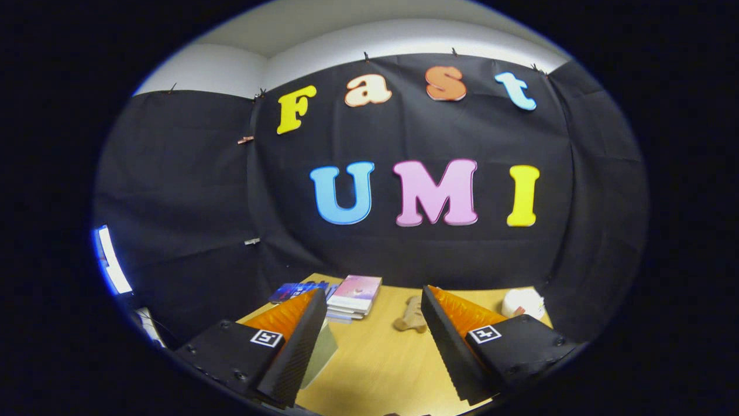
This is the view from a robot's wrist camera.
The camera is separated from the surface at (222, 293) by 75.0 cm.
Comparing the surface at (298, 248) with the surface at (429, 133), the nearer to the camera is the surface at (429, 133).
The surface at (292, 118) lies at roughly 97.0 cm from the camera.
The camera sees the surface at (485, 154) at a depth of 70.5 cm.
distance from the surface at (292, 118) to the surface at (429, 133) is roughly 78.6 cm
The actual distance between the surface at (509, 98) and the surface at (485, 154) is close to 42.7 cm.
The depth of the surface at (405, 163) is 81.8 cm.
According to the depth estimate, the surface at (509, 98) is 60.5 cm from the camera.
